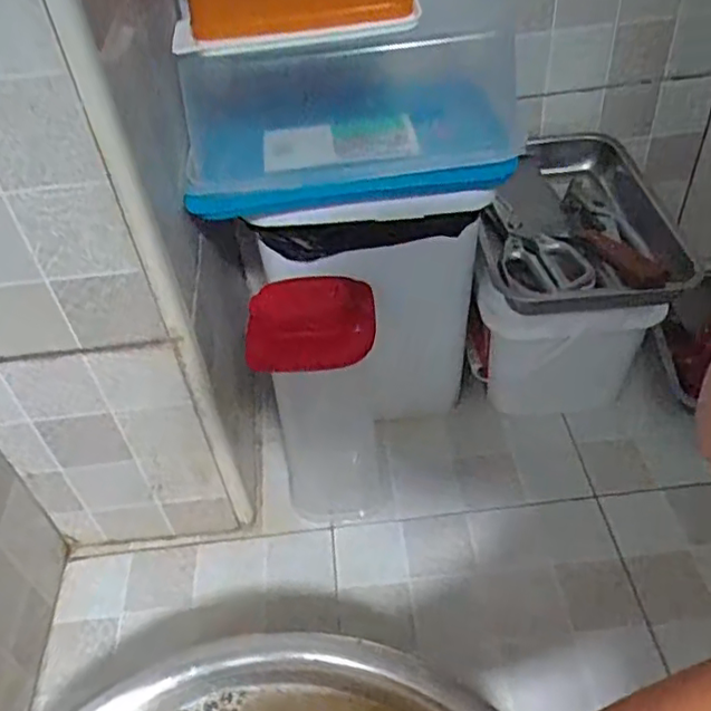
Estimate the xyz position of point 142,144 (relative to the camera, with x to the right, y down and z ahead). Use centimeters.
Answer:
(-17.9, -17.7, 56.7)

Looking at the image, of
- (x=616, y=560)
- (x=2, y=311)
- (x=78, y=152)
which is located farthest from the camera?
(x=616, y=560)

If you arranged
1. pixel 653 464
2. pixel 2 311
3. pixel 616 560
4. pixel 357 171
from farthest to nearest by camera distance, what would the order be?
pixel 653 464
pixel 616 560
pixel 357 171
pixel 2 311

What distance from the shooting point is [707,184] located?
2.935 feet

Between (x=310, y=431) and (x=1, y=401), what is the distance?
1.018 feet

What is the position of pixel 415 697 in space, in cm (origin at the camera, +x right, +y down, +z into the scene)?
(4.5, 25.3, 50.5)

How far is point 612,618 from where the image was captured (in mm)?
650

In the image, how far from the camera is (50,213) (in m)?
0.466

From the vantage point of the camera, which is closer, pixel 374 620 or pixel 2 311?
pixel 2 311

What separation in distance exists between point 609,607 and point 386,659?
26.2cm

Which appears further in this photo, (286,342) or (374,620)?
(374,620)

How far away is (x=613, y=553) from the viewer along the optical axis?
69.9 cm

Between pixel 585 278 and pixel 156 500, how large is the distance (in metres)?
0.493

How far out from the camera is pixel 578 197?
78.9 cm

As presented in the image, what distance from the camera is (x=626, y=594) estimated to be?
666mm

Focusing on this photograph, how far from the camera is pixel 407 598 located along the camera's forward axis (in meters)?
0.681

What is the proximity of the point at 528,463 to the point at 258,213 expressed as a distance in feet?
1.366

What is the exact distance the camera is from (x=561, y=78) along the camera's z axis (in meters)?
0.788

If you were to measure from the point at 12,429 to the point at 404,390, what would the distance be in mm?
399

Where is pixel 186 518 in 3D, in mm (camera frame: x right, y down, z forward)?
(-184, 178, 744)

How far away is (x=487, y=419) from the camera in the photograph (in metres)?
0.805

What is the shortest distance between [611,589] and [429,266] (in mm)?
369

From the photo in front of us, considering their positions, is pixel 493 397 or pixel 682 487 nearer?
pixel 682 487
